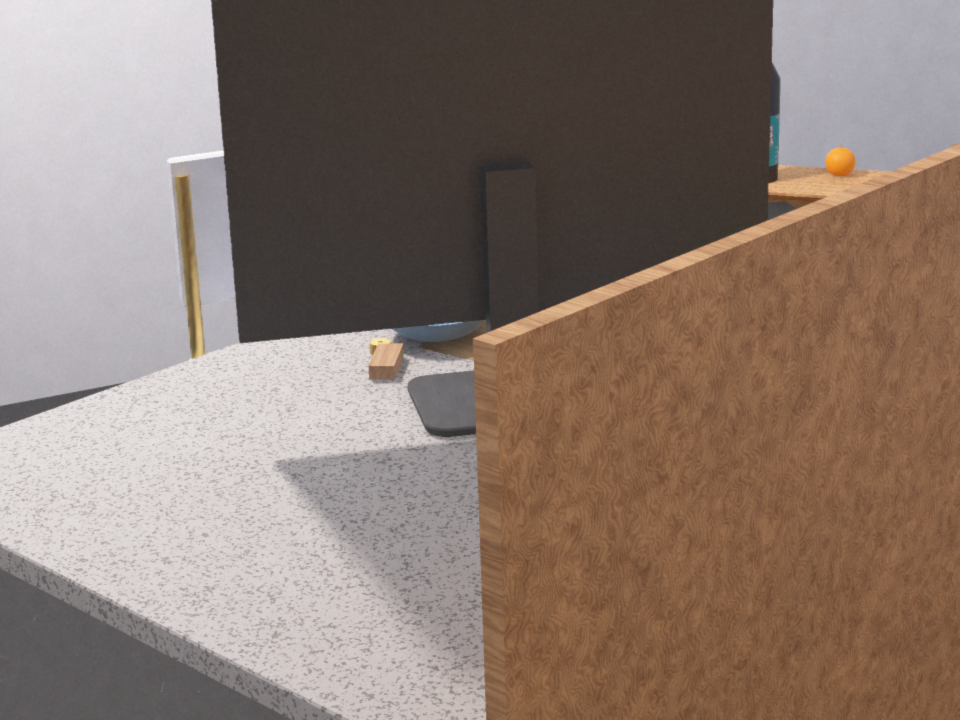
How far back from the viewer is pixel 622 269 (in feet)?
6.759

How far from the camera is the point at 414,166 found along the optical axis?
1.970m

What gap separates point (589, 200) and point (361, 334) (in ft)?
1.401

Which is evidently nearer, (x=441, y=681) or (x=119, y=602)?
(x=441, y=681)

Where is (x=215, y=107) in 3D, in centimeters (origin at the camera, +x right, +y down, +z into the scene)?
(-65.7, -62.7, 454.2)

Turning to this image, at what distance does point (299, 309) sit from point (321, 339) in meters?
0.309

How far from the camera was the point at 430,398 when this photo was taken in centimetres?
208.2

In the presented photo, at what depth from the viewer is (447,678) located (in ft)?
5.006

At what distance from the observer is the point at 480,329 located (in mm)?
2322

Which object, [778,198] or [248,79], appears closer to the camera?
[248,79]

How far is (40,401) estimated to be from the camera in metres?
4.559

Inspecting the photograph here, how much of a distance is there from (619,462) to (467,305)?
0.711 metres

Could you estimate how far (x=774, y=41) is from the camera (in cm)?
520.0

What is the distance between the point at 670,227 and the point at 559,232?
128 millimetres

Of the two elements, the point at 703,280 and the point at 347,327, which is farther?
the point at 347,327

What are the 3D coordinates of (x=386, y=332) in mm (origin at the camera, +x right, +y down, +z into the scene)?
(-119, -35, 2324)

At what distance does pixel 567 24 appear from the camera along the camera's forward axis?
6.398 ft
